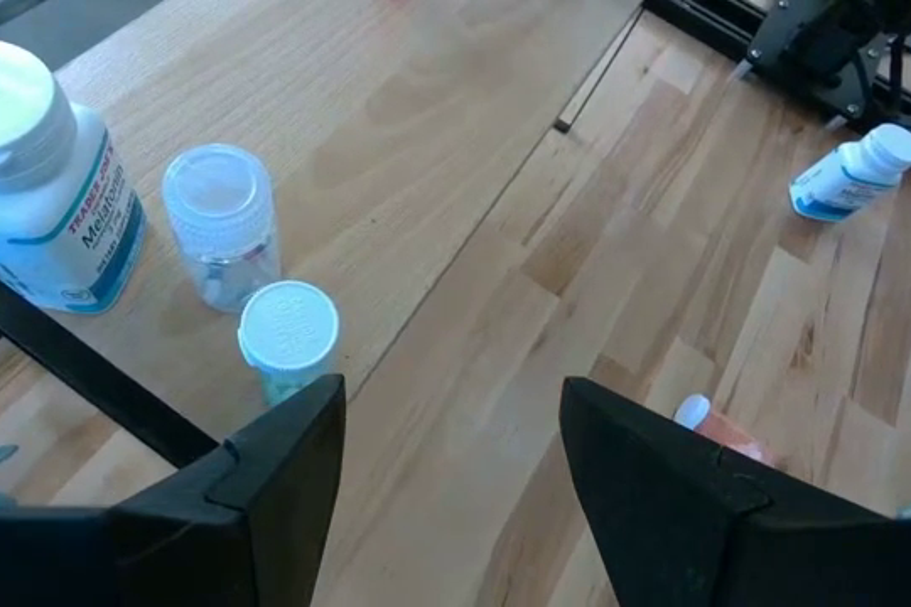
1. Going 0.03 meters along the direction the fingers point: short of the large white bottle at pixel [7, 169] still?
Yes
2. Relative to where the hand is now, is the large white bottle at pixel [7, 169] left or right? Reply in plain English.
Left.
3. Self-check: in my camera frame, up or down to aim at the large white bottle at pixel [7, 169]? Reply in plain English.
Move the hand up.
